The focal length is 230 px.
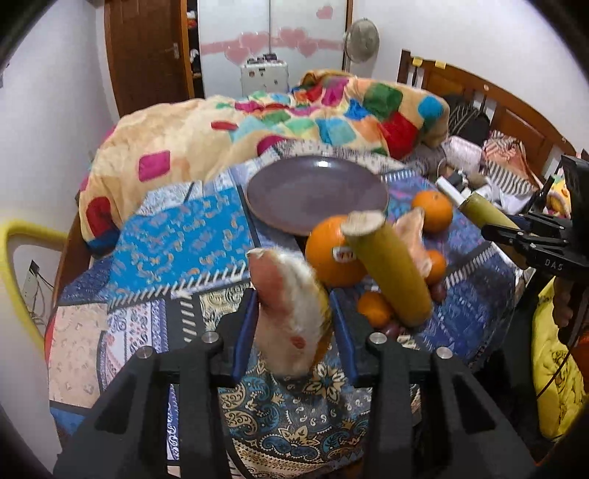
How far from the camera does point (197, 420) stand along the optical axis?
0.128ft

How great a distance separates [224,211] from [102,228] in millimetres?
448

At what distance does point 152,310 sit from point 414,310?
252 mm

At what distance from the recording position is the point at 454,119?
2.783ft

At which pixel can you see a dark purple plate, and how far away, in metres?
(316, 193), 0.317 metres

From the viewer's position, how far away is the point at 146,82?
1.590 meters

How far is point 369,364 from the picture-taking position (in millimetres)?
64

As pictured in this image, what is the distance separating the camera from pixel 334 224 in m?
0.193

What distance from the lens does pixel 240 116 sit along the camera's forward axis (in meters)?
0.688

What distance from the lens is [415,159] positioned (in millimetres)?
676

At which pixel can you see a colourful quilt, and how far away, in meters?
(294,121), 0.617 meters

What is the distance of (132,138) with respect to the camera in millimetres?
491

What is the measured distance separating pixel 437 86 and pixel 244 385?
5.717 feet

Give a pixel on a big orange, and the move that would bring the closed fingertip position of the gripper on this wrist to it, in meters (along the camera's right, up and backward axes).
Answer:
[327, 258], offset (0.027, 0.018, -0.055)

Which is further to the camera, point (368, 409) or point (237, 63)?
point (237, 63)

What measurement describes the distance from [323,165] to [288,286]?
0.960ft

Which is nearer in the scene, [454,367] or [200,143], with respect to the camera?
[454,367]

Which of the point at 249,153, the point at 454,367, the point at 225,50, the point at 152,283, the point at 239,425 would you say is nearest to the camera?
the point at 454,367

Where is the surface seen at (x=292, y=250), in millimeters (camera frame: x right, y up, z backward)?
(-4, -15, -253)

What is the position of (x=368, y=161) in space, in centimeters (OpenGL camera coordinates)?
(13.3, 13.7, -38.2)

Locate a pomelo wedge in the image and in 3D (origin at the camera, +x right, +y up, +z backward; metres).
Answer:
(291, 313), at (-0.002, -0.037, -0.105)
